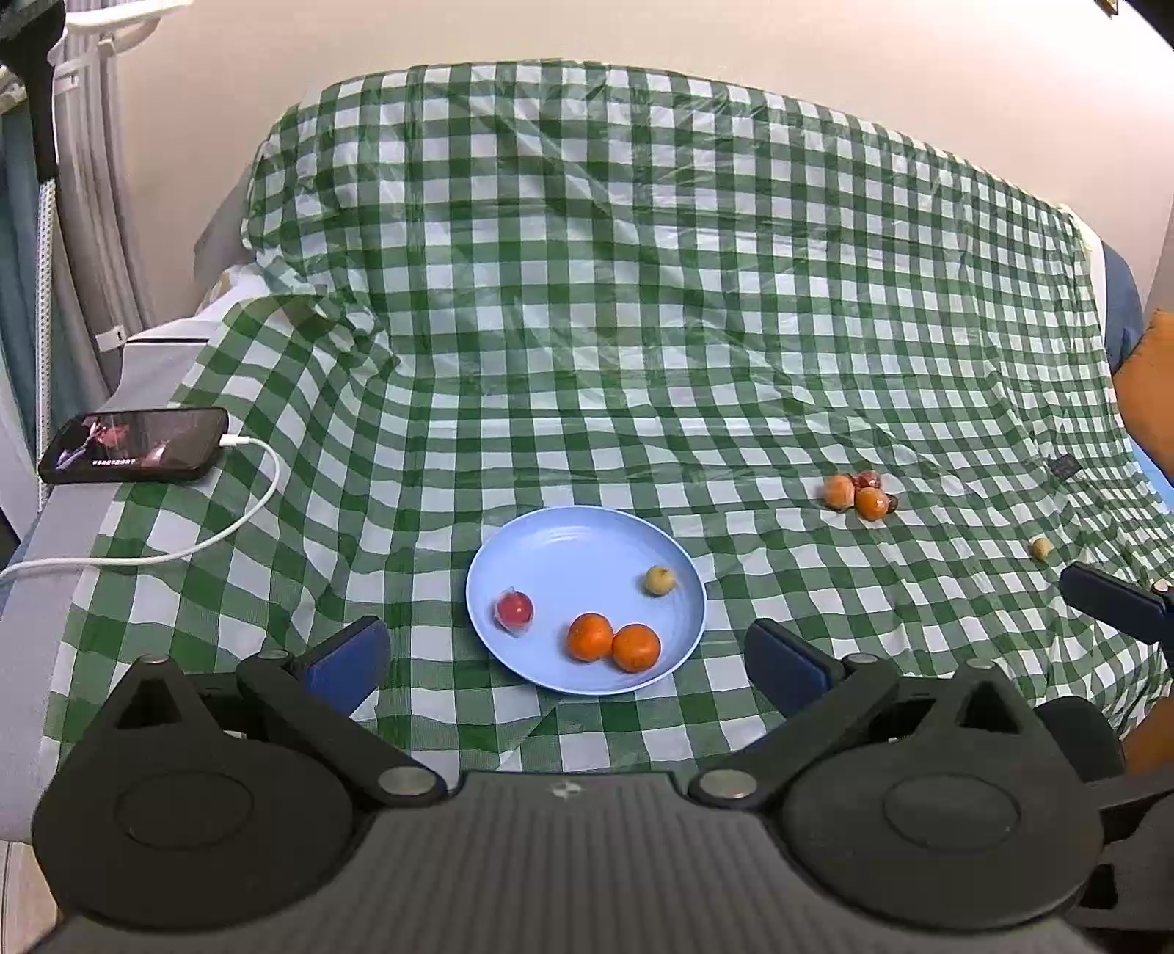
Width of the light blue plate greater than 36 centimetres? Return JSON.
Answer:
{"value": false}
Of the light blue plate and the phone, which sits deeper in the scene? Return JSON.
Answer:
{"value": "light blue plate"}
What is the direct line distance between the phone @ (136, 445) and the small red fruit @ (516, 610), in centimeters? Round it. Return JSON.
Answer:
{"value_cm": 33}
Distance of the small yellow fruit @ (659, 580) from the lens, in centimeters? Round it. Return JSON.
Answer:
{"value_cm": 46}
